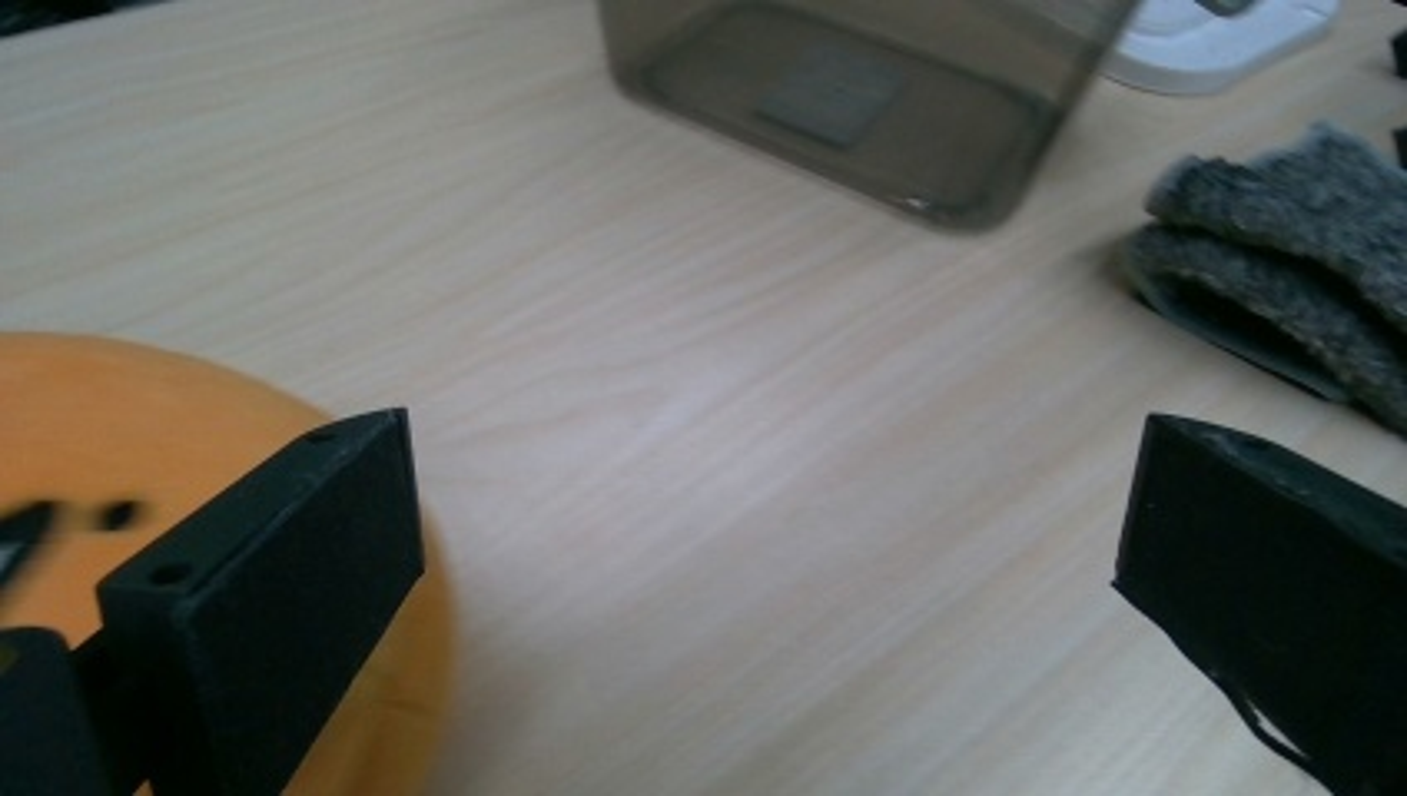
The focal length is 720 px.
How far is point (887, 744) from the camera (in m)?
0.18
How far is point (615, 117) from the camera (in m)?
0.33
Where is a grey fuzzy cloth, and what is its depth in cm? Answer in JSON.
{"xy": [1269, 260], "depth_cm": 23.6}
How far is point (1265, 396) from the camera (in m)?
0.24
